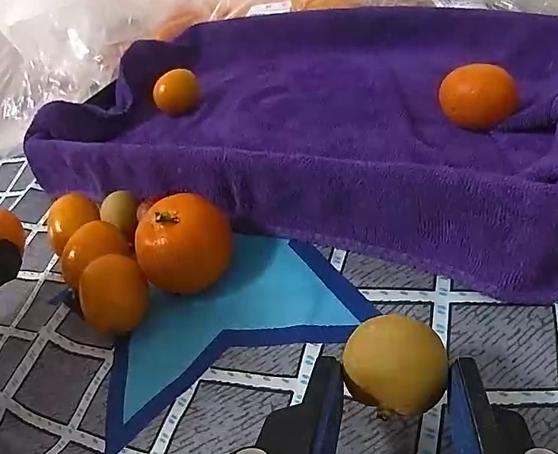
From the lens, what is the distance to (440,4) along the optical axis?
32.0cm

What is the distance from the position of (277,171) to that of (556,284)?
0.113 m

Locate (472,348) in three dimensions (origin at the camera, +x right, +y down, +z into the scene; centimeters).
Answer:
(6.1, 3.9, 13.8)

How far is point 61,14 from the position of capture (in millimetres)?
441

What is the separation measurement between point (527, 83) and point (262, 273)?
0.196 m

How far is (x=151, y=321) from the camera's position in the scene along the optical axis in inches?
7.52

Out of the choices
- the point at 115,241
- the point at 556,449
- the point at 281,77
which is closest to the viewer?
the point at 556,449

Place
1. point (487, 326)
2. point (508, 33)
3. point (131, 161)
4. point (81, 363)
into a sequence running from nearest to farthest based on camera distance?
point (487, 326), point (81, 363), point (131, 161), point (508, 33)

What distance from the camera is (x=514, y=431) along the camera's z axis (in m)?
0.074

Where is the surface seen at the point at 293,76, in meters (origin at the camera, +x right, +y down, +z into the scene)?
(0.007, -0.109, 0.331)

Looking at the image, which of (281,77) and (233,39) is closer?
(281,77)

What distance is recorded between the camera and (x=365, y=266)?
0.588 ft

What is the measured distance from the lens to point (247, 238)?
0.694 feet

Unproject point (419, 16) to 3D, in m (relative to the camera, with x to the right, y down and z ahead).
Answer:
(0.094, -0.155, 0.306)

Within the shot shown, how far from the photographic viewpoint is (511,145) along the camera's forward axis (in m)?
0.199

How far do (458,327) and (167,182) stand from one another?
14.9 centimetres

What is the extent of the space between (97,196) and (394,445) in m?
0.217

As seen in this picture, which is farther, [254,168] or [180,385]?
[254,168]

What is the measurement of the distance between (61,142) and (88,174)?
3.8 cm

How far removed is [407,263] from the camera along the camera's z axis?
171 millimetres

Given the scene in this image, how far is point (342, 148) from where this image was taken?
0.784ft

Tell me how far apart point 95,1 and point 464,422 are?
0.526 m

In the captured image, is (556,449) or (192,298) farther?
(192,298)
